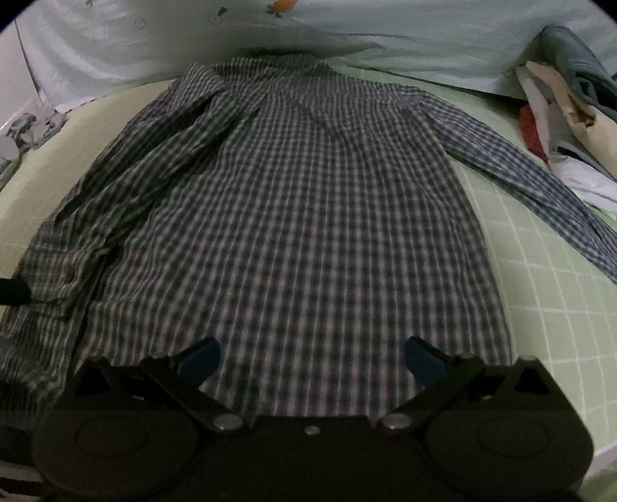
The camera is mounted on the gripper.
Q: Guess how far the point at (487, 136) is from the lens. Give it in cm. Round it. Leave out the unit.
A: 31
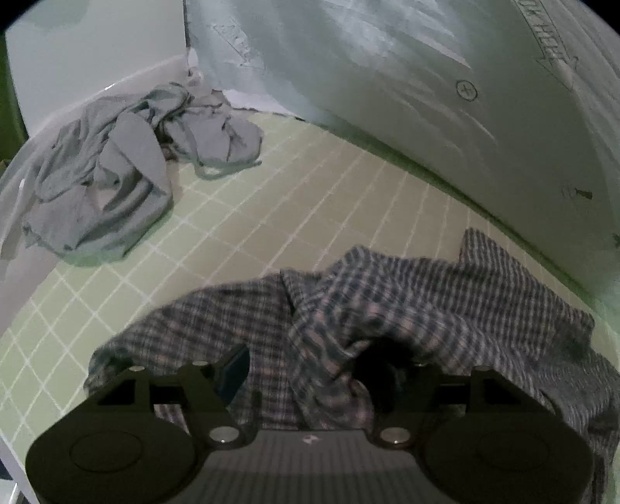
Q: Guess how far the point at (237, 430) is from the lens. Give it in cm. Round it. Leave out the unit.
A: 6
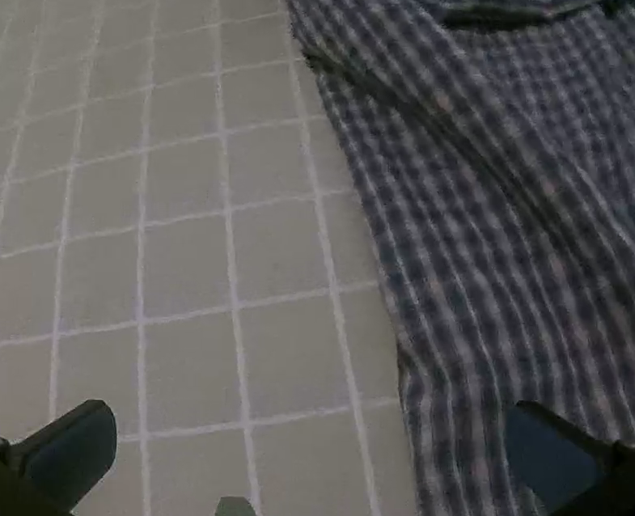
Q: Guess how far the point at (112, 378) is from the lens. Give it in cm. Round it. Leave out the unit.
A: 22
